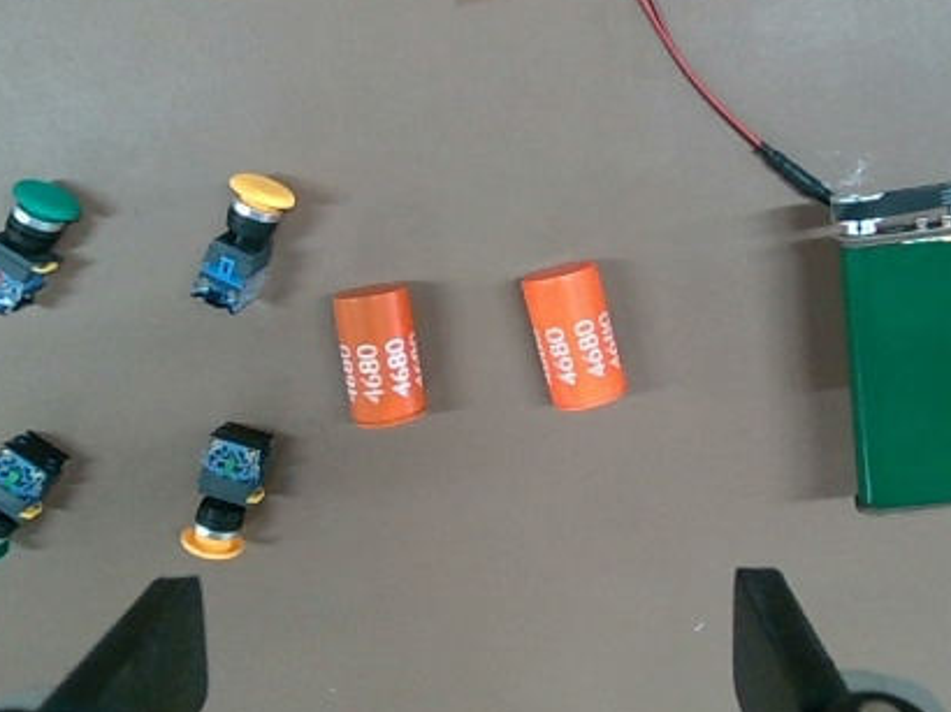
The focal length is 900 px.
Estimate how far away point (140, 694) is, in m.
0.125
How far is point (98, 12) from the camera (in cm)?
54.4
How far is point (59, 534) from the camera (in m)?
0.596
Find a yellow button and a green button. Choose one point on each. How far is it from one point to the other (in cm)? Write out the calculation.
Yellow button: at (258, 191), depth ≈ 52.7 cm
Green button: at (42, 198), depth ≈ 53.6 cm
Offset in the image plane ≈ 13.3 cm
Depth offset = 53.6 - 52.7 = 0.9 cm
Total distance = √(offset in the image plane² + depth offset²) = √(13.3² + 0.9²) = 13.3 cm
